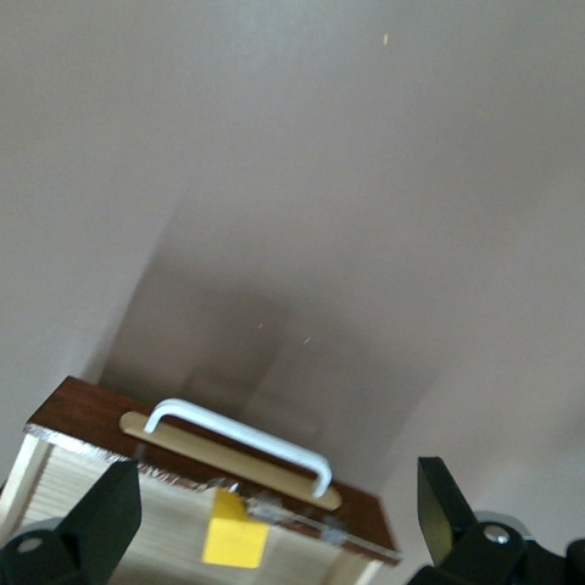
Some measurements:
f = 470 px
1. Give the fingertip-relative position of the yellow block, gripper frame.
My fingers reach the yellow block once I move 51 mm to the left, 179 mm down and 220 mm forward.
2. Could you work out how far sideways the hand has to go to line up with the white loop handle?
Relative to the jaws, the side-to-side position of the white loop handle is 98 mm to the left.
